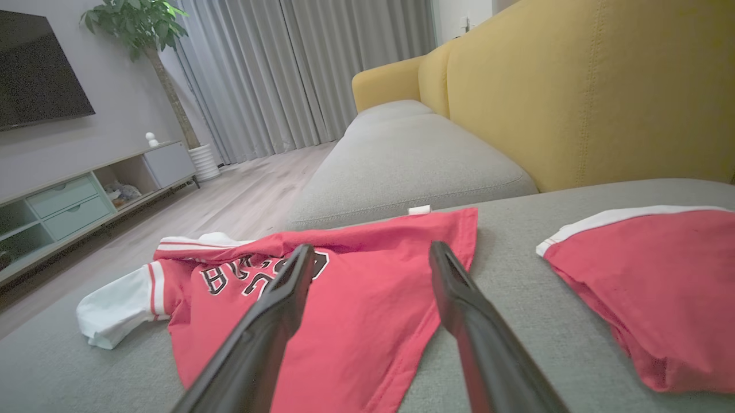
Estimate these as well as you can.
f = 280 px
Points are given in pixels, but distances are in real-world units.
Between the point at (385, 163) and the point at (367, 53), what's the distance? roughly 309.8 cm
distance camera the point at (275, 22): roughly 308.1 cm
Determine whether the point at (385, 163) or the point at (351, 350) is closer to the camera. the point at (351, 350)
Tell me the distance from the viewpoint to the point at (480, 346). roughly 6.9 cm
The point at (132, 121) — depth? roughly 258.4 cm
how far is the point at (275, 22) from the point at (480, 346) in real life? roughly 396.1 cm
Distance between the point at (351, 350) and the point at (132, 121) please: roughly 342.3 cm
